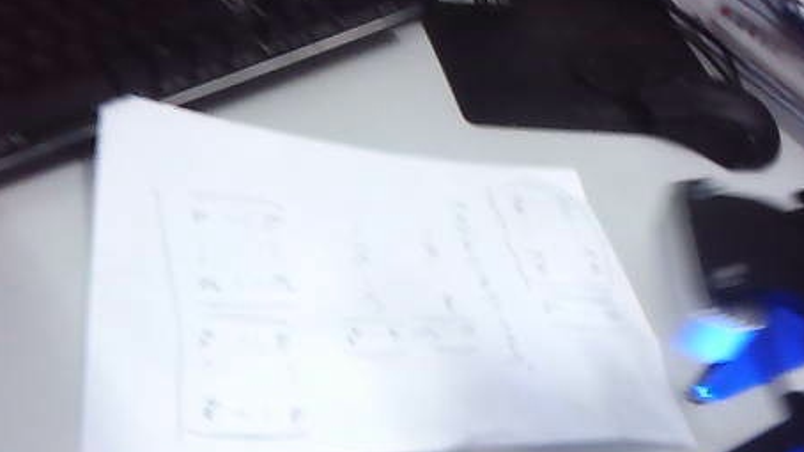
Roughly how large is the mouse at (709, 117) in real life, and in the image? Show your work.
Physical size ≈ 11.0 cm
Endpoints: (643, 87), (778, 149)
Apparent size = sqrt((778 - 643)^2 + (149 - 87)^2) = 149 px
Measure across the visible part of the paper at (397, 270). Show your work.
Physical size ≈ 29.7 cm
Endpoints: (91, 286), (616, 260)
Apparent size = sqrt((616 - 91)^2 + (286 - 260)^2) = 526 px
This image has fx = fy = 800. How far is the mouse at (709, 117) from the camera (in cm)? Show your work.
Depth = focal length * physical size / apparent size = 800 * 11.0 / 149 = 59.1 cm
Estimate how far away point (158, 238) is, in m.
0.403
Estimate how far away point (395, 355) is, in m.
0.398
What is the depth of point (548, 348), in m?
0.431
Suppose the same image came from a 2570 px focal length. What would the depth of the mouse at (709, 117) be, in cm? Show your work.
Depth = focal length * physical size / apparent size = 2570 * 11.0 / 149 = 189.7 cm
